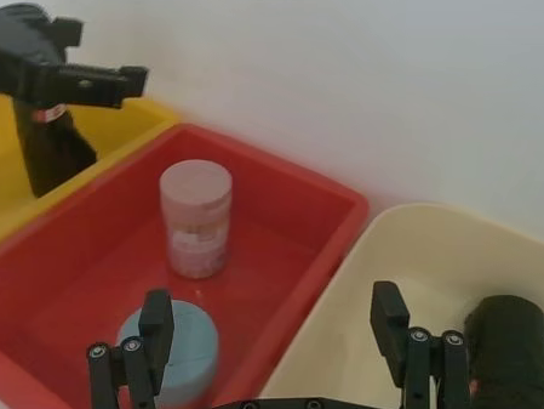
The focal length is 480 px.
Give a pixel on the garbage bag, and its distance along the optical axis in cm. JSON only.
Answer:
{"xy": [511, 373], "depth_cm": 29.2}

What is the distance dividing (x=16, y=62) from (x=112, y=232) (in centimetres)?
16.3

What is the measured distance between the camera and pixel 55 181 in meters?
0.392

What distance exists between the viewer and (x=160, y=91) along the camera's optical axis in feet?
1.436

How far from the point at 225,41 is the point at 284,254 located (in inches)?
6.99

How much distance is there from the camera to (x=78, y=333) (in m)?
0.321

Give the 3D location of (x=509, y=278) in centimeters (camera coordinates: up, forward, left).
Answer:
(-5.3, 35.0, -17.2)

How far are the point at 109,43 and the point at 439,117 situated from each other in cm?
30.2

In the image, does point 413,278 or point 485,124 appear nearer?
point 485,124

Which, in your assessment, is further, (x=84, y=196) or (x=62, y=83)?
(x=84, y=196)

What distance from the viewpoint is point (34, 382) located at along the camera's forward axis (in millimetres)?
225

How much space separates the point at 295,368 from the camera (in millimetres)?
260

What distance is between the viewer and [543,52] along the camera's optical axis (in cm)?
27.4

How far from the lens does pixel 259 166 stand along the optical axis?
0.382m

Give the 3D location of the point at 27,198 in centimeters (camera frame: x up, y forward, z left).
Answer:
(0.5, 41.1, 21.7)

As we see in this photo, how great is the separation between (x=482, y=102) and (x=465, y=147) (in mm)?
34

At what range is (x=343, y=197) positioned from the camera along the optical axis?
0.358 meters

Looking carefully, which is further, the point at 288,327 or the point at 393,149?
the point at 393,149
